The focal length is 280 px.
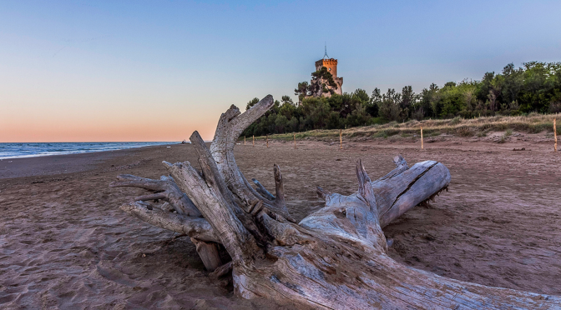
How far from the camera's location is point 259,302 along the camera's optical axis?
6.62 feet

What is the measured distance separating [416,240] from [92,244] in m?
3.89

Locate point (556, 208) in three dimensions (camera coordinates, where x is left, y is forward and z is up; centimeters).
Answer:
(-434, 440, -85)

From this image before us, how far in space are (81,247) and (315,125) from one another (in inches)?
1853

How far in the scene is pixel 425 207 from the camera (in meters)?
4.81

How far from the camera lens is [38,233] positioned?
3.63 m

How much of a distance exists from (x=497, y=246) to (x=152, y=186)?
3863mm

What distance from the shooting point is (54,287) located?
2.30 metres

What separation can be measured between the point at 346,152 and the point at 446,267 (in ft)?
45.9

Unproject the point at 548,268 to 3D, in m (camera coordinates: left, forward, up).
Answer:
(-2.51, 2.62, -1.07)

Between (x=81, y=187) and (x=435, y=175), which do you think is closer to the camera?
(x=435, y=175)

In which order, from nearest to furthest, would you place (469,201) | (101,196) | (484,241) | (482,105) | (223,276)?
(223,276) → (484,241) → (469,201) → (101,196) → (482,105)

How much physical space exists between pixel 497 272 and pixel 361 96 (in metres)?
58.8

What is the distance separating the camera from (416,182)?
14.9 feet

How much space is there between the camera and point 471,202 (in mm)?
4984

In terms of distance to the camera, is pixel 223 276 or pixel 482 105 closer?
pixel 223 276

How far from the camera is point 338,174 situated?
8461mm

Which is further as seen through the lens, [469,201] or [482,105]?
[482,105]

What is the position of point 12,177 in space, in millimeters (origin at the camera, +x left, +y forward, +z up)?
(9737, 10164, -803)

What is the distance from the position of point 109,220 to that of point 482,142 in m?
19.4

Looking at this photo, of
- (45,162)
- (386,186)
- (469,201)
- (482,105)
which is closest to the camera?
(386,186)

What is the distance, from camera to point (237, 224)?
7.70 feet

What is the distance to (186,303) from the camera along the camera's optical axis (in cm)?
206
